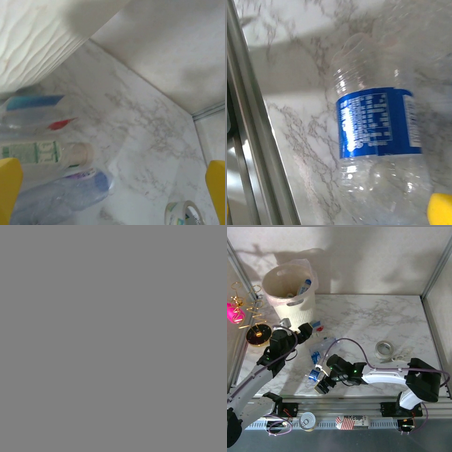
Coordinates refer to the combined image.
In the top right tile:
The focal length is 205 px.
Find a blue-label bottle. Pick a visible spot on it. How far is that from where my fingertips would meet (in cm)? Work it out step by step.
Where the fingertips would meet: at (327, 203), depth: about 9.3 cm
Blue-label bottle: at (378, 130), depth: about 12.2 cm
Ahead = object depth - fingertip depth = 12.2 - 9.3 = 2.9 cm
Right of the fingertips: about 3.1 cm
Down from the fingertips: about -3.2 cm
Straight-line distance = sqrt(ahead^2 + right^2 + down^2) = sqrt(2.9^2 + 3.1^2 + (-3.2)^2) = 5.3 cm
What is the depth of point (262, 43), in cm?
25.8
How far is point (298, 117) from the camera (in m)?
0.209
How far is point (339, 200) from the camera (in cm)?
17.1
